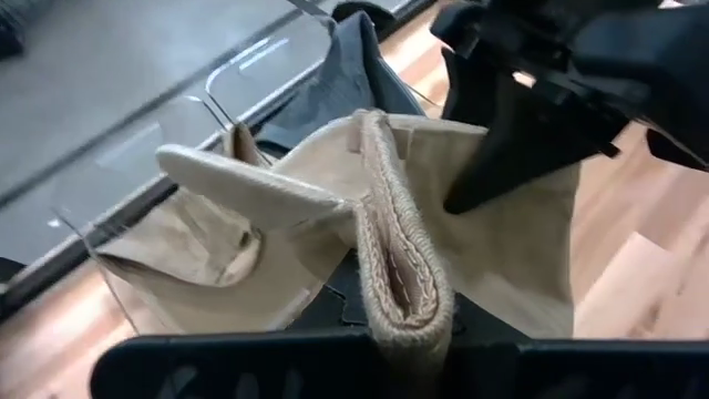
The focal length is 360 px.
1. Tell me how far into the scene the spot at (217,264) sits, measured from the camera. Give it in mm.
About 364mm from the camera.
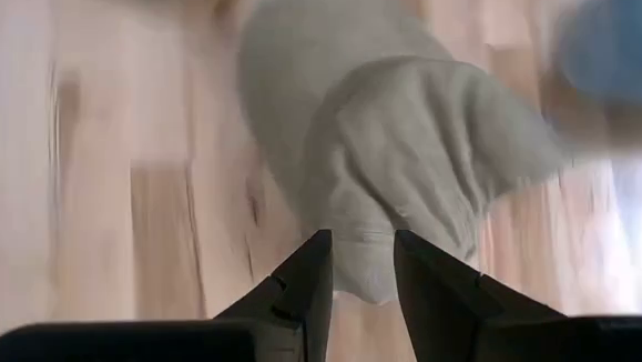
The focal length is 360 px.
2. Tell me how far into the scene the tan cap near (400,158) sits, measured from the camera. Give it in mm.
About 204mm from the camera.
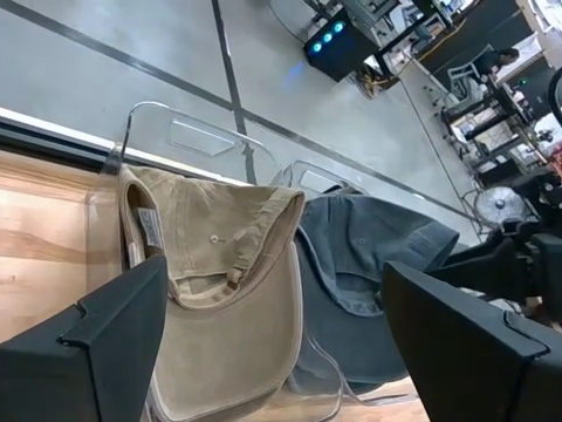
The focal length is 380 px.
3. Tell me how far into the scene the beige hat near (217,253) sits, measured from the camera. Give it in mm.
About 385mm from the camera.
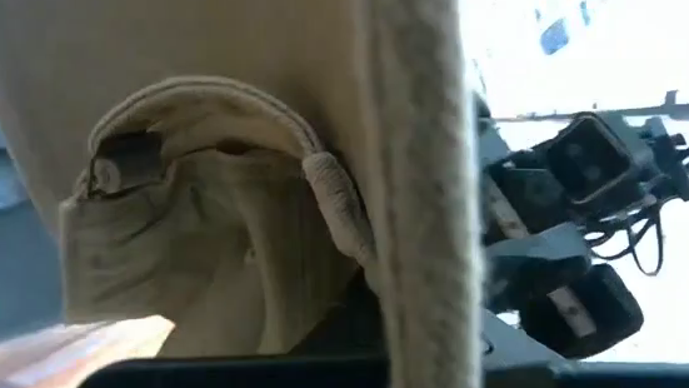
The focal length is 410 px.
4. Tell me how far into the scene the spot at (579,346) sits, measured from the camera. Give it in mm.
About 222mm from the camera.
